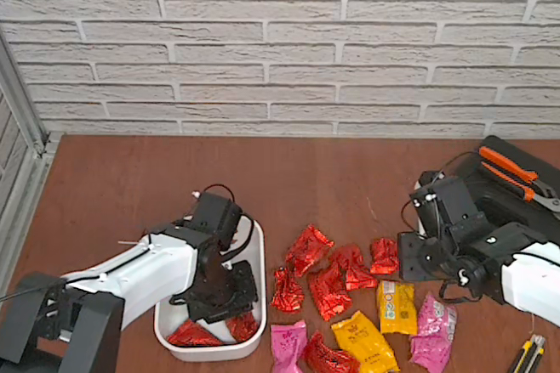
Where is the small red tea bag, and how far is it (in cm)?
(340, 370), 89.2 cm
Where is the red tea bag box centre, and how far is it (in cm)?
(328, 286), 98.7 cm
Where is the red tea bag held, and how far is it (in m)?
(286, 296), 0.981 m
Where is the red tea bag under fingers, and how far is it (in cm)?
(349, 259), 102.1 cm
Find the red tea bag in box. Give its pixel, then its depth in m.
(309, 247), 1.036 m
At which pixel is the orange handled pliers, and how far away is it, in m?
(540, 192), 1.058 m
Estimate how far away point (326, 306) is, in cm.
97.5
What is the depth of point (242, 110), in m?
1.222
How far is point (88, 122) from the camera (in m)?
1.248
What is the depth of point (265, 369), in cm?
92.8
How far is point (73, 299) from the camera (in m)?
0.537
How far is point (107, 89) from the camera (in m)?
1.182
